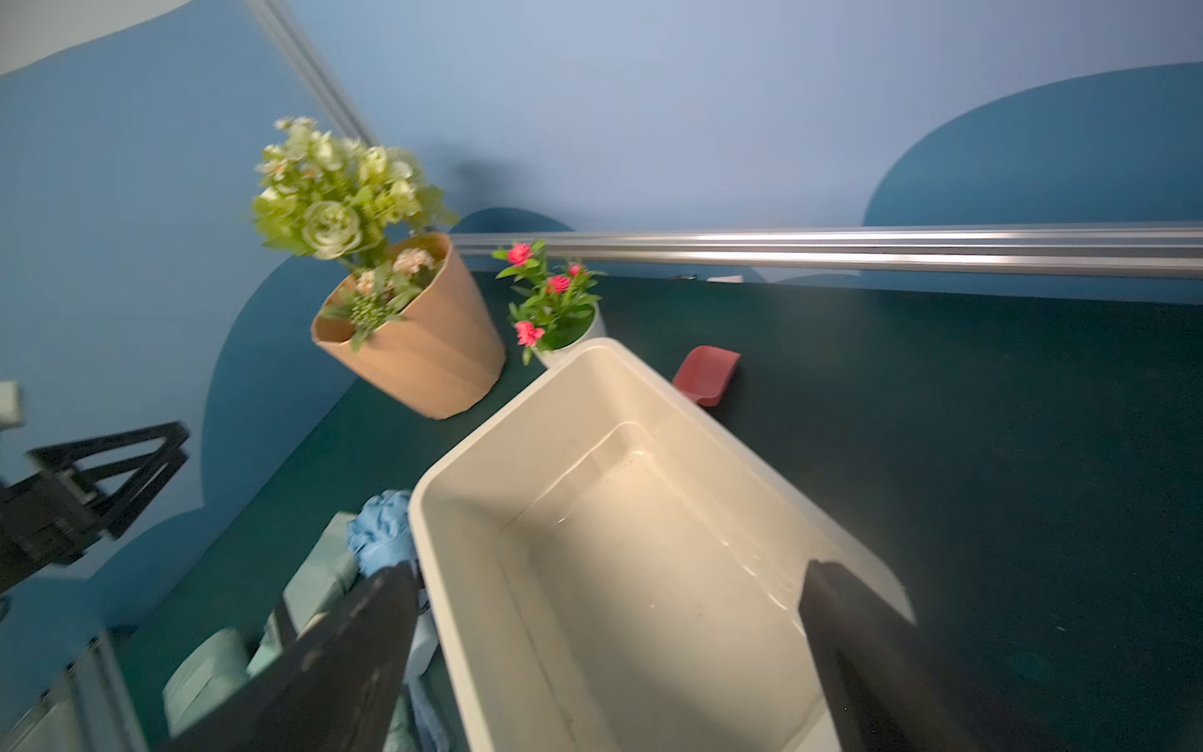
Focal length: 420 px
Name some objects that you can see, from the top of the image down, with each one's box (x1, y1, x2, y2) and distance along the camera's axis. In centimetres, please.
1. white flower bouquet: [253, 117, 456, 350]; 47.5 cm
2. peach flower pot: [311, 234, 505, 419]; 55.1 cm
3. pink flower plant: [493, 241, 600, 363]; 49.0 cm
4. red plastic scoop: [673, 346, 741, 407]; 48.4 cm
5. blue cloth: [348, 490, 417, 577]; 45.7 cm
6. light green storage box: [247, 513, 358, 676]; 48.6 cm

